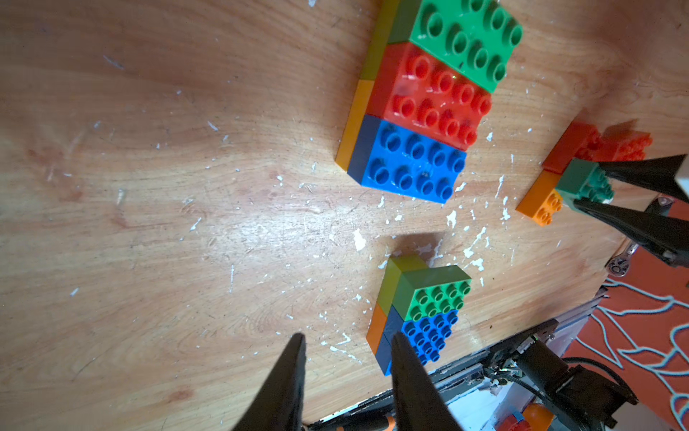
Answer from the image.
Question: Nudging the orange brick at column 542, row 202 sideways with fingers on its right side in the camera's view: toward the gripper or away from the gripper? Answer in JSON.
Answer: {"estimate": "toward the gripper"}

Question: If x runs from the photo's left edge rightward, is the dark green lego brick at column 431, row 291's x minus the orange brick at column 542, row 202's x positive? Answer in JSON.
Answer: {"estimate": "no"}

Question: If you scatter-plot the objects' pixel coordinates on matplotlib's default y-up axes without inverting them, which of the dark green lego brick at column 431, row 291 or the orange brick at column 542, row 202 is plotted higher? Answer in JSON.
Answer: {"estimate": "the dark green lego brick"}

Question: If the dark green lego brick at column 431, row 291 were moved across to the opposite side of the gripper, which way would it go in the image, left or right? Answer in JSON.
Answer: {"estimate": "left"}

